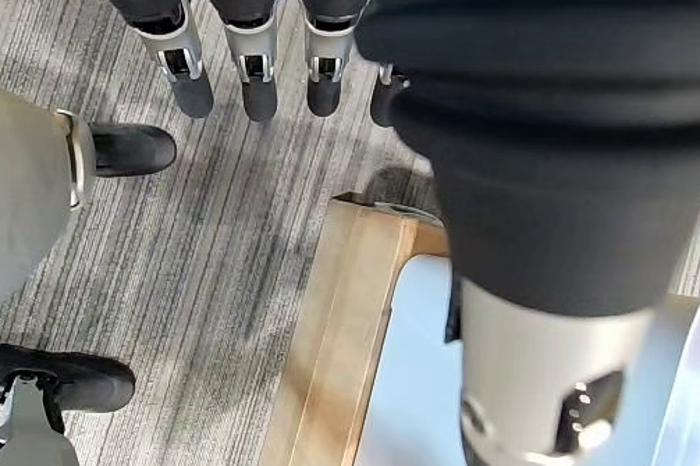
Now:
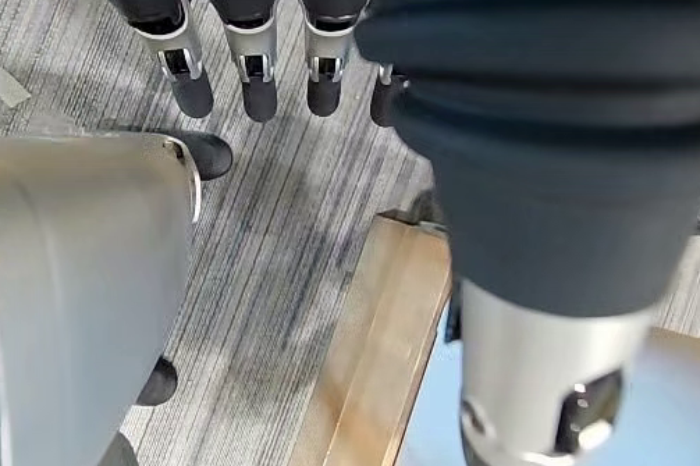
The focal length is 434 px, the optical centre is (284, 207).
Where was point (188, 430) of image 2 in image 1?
[152, 432]
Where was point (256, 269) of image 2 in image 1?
[211, 261]
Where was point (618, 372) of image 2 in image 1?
on the gripper
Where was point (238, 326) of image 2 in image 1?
[197, 320]
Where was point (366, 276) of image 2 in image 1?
[324, 259]
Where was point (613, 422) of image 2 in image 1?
on the gripper
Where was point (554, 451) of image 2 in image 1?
on the gripper
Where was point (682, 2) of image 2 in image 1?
on the gripper
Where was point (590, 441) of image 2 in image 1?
on the gripper
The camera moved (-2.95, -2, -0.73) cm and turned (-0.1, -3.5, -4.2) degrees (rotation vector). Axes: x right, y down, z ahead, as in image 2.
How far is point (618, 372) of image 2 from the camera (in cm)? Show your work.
Same point in image 1: it moves with the camera, so can't triangulate
Estimated depth ≈ 6.7 cm
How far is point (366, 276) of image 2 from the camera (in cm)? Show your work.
Same point in image 1: (324, 259)
Lens distortion: small
Without the rotation = (324, 259) rotated by (0.1, 3.5, 4.2) degrees = (347, 262)
Parallax in x = 347 − 366 = -19 px
Pixels from centre = 347 − 284 = 63 px
Depth = (focal length × move right − pixels from centre × move ahead) / parallax = (434 × (-2.95) − 63 × (-0.73)) / (-19) = (-1280.3 − (-45.99)) / (-19) = -1234.31 / (-19) = 65.0 cm
